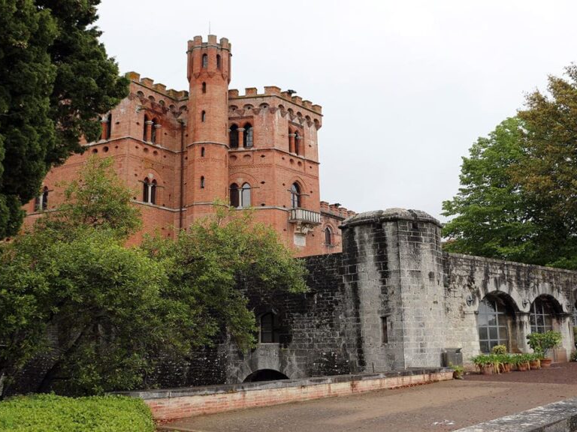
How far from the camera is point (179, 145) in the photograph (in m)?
39.1

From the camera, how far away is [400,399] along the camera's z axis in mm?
11568

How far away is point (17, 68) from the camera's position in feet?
32.0

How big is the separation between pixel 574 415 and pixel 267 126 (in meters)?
35.0

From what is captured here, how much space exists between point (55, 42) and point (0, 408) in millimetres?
6626

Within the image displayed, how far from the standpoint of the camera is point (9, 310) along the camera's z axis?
402 inches

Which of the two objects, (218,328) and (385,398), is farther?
(218,328)

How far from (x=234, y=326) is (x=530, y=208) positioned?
18.0 m

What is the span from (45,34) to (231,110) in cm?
3026

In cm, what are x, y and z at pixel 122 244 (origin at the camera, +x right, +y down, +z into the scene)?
(-489, 83, 1786)

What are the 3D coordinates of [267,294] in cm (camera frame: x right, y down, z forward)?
(-64, 245, 1871)

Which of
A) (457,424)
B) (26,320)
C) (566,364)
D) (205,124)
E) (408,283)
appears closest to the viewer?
(457,424)

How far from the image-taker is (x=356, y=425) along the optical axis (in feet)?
29.0

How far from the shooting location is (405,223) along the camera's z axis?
1610 centimetres

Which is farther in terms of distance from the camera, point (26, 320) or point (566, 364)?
point (566, 364)

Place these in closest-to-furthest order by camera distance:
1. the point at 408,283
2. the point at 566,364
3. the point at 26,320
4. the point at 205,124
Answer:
the point at 26,320 < the point at 408,283 < the point at 566,364 < the point at 205,124

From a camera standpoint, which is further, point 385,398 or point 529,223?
point 529,223

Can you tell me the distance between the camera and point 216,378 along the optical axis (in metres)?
18.8

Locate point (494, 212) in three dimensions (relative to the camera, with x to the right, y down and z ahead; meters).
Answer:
(9.98, -0.16, 28.61)

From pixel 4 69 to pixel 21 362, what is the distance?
4.99 meters

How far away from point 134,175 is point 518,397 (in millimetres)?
28683

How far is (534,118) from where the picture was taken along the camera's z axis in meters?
26.5

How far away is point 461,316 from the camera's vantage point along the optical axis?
17.4 metres
